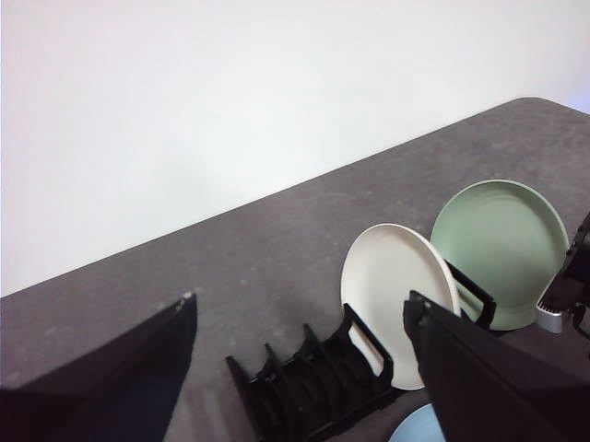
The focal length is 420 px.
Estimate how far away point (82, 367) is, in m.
0.09
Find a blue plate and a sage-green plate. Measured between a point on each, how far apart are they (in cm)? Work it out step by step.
Blue plate: at (420, 427), depth ≈ 48.9 cm
Sage-green plate: at (496, 230), depth ≈ 58.3 cm
Offset across the image ≈ 26.3 cm
Depth offset = 58.3 - 48.9 = 9.4 cm
Total distance = sqrt(offset across the image^2 + depth offset^2) = sqrt(26.3^2 + 9.4^2) = 27.9 cm
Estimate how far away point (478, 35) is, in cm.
95.1
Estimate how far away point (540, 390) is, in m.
0.07
